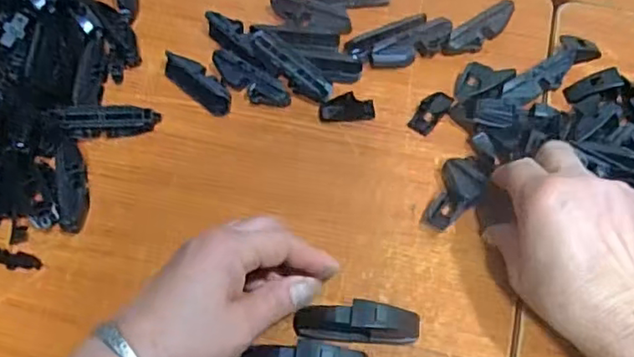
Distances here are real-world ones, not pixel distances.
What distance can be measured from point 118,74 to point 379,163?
23.3 centimetres

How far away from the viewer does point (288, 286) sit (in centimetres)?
35.9

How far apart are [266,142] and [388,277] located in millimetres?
148

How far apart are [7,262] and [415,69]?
335mm

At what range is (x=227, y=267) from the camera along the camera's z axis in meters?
0.33

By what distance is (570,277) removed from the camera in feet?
1.00

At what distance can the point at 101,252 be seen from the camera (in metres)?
0.42

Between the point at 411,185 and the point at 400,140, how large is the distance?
4.3cm

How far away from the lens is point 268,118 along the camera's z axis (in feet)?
1.60

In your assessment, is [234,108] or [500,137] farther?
[234,108]

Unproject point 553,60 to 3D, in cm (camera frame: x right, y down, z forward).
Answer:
(18.7, -9.3, 47.8)

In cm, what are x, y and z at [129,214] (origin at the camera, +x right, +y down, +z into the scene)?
(-13.2, 2.5, 43.6)

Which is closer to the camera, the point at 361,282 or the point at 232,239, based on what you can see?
the point at 232,239

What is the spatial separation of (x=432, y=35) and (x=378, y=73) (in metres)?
0.06

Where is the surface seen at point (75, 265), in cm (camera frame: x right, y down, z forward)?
(-16.5, 6.0, 42.6)

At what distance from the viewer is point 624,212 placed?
1.049 feet

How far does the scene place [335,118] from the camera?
482 millimetres

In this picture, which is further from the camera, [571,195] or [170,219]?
[170,219]

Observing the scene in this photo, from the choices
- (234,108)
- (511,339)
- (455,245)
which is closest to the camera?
(511,339)

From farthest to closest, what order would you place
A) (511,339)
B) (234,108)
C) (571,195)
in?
(234,108)
(511,339)
(571,195)

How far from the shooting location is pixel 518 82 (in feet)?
1.52

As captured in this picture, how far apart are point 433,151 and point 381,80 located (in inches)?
3.12

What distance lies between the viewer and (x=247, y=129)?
0.48m
